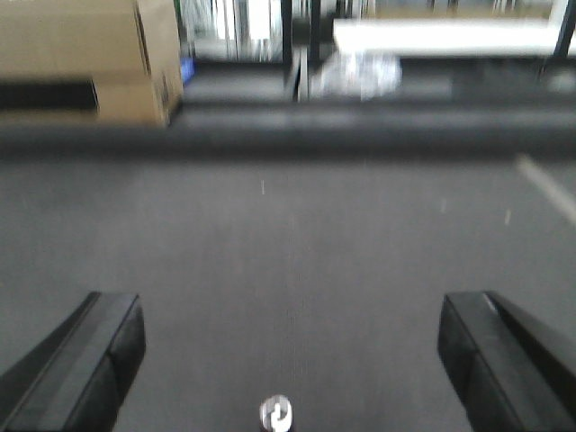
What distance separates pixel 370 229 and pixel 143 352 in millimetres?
583

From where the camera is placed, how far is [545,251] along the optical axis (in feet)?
2.048

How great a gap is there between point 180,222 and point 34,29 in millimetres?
441

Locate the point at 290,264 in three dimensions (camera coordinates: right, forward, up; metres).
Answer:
(0.006, 0.611, -0.087)

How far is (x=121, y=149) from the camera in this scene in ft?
2.880

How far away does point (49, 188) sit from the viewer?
0.790 m

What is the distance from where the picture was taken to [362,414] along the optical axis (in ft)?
1.395

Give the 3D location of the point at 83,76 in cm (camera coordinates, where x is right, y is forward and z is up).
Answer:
(-37.7, 83.2, 23.2)

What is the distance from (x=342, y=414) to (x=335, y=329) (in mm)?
103

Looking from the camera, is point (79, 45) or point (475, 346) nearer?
point (475, 346)

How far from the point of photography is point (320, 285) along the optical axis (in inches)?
22.55

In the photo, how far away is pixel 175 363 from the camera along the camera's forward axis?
477 mm

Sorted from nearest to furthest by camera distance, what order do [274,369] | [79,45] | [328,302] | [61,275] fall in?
[274,369]
[328,302]
[61,275]
[79,45]

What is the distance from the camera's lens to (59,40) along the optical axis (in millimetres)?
792

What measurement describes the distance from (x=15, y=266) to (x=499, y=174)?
0.800 meters

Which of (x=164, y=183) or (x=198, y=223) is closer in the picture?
(x=198, y=223)

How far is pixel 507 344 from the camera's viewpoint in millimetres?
89

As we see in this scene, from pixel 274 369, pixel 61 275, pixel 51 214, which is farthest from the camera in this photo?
pixel 51 214

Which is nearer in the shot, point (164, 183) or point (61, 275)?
point (61, 275)

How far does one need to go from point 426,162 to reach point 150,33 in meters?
0.574

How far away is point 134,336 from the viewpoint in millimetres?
104

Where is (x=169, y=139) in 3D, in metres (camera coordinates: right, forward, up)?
(-0.225, 0.859, 0.119)

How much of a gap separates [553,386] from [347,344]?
0.437 m
